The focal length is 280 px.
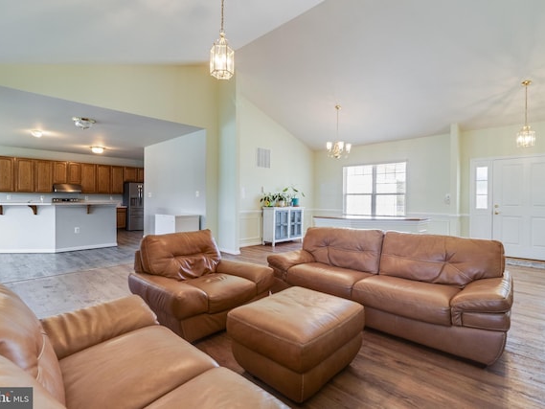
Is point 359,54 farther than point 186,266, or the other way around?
point 359,54

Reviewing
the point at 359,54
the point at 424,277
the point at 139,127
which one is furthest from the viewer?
the point at 139,127

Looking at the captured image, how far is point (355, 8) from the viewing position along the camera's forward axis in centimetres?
370

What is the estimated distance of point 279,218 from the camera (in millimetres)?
6828

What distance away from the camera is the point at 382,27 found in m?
3.89

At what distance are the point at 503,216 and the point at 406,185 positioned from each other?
76.8 inches

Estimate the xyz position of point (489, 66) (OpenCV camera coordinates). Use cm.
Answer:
(319, -203, 407)

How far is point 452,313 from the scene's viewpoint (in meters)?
2.02

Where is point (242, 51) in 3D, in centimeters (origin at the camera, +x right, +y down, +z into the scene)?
(-54, -279, 506)

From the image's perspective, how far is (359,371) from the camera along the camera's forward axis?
6.31 ft

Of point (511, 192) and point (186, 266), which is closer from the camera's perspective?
point (186, 266)

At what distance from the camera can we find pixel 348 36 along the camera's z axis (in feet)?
13.7

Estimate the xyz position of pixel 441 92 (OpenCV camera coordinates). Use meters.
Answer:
(2.96, -1.97, 4.87)

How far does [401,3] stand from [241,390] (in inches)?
174

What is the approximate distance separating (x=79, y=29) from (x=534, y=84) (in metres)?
6.27

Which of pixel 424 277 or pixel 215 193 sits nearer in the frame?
pixel 424 277

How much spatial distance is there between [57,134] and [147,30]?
402 cm

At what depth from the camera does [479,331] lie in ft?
6.37

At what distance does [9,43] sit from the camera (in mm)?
2940

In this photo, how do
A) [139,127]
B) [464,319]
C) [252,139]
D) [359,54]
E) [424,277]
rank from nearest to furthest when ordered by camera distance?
[464,319] → [424,277] → [359,54] → [139,127] → [252,139]

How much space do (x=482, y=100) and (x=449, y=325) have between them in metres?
4.59

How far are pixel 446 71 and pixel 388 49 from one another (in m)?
1.03

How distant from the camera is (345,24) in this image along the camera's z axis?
13.1 feet
